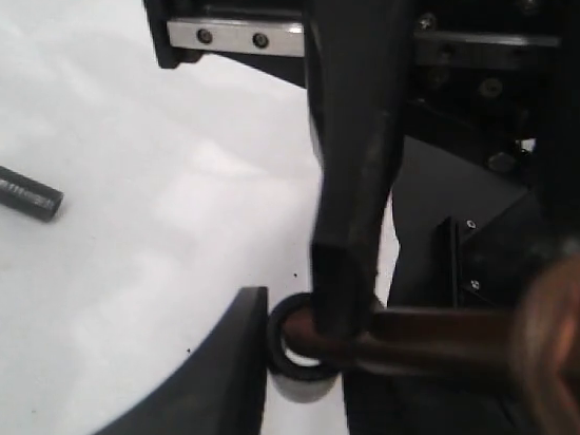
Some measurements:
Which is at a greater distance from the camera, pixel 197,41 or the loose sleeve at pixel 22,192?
The loose sleeve at pixel 22,192.

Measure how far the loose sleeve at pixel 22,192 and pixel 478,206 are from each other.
Roughly 36.5 centimetres.

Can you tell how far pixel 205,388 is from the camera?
Roughly 7.8 centimetres.

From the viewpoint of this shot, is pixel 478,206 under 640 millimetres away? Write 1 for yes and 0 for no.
1

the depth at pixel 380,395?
Roughly 8.1 centimetres.

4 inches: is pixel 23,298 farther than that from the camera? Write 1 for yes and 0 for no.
1

